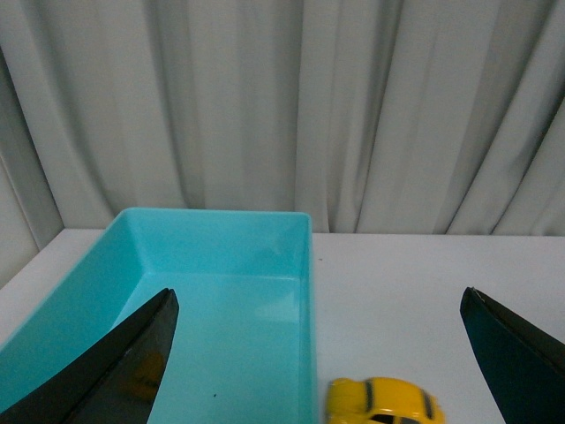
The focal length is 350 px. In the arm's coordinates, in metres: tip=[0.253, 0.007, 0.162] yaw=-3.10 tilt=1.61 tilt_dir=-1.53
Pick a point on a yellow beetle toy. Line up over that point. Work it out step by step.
Yellow beetle toy: pixel (382, 402)
Going straight down, the gripper lands: below the picture
Offset right in the picture ~ 0.082 m
Offset up in the picture ~ 0.109 m
Picture right, in the arm's axes = (cos(yaw), sin(yaw)) = (cos(-3.10), sin(-3.10)) = (-0.999, -0.042)
Picture up, in the arm's axes = (-sin(yaw), cos(yaw)) = (0.042, -0.999)
Move = offset right * picture right + offset up * picture up = 0.082 * (-0.999, -0.042) + 0.109 * (0.042, -0.999) = (-0.077, -0.112) m
New position = tip + move = (0.253, 0.007) + (-0.077, -0.112) = (0.176, -0.105) m
Length of the move = sqrt((-0.077)**2 + (-0.112)**2) = 0.136 m
Lined up already (within 0.02 m)? 0.136 >= 0.02, so no
